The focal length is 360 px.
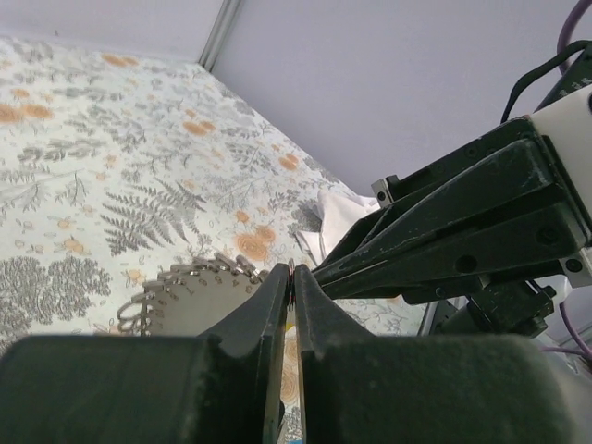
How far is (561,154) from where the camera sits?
0.485ft

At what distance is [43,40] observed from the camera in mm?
553

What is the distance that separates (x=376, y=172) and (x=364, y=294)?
61.7 cm

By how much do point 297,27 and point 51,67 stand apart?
0.484 meters

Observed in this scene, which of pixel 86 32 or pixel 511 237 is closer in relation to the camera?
pixel 511 237

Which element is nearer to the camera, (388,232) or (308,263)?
(388,232)

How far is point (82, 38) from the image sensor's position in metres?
0.616

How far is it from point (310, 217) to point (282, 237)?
0.315 feet

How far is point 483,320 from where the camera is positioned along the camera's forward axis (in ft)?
1.473

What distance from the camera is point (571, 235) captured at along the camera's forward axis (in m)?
0.138

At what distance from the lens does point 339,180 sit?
0.758 metres

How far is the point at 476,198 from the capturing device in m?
0.153

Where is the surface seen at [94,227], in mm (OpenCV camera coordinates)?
(-194, 0, 340)

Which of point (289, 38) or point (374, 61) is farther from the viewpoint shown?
point (289, 38)

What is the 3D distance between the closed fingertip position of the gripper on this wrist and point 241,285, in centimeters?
3.8

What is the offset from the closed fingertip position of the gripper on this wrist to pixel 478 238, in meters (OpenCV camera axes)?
(0.081, -0.014, 0.004)

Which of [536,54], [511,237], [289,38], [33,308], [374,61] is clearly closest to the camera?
[511,237]

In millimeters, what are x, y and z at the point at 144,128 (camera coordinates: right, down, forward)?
(-221, -142, 514)

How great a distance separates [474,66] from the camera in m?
0.647

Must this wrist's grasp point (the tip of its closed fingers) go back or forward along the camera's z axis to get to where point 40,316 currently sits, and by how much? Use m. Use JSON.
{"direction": "forward", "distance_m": 0.107}

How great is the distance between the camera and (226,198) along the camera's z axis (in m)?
0.492

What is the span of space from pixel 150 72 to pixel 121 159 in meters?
0.314

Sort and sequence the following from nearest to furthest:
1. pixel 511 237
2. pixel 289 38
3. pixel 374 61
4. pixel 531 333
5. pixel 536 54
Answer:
pixel 511 237 → pixel 531 333 → pixel 536 54 → pixel 374 61 → pixel 289 38

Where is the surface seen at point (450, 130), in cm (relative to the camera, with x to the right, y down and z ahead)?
(29.4, -18.6, 69.4)

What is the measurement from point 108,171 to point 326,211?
0.293 meters

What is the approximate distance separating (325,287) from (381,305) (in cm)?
35.7

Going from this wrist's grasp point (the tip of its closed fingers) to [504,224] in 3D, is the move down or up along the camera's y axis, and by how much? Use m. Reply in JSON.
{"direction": "up", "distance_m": 0.020}
